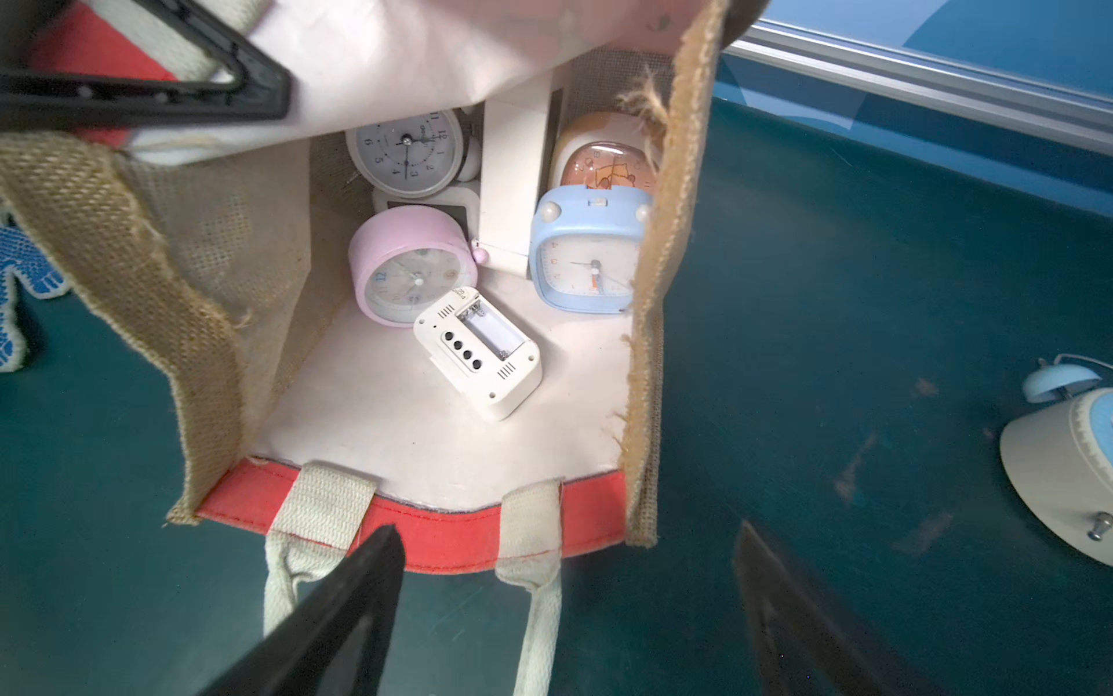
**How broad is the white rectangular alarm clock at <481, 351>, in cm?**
It's about 5.4 centimetres across.

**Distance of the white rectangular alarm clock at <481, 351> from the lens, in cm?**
Approximately 25.2 centimetres.

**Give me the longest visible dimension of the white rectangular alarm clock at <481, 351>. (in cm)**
It's about 8.8 centimetres long.

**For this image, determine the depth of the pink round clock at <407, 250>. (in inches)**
10.0 inches or so.

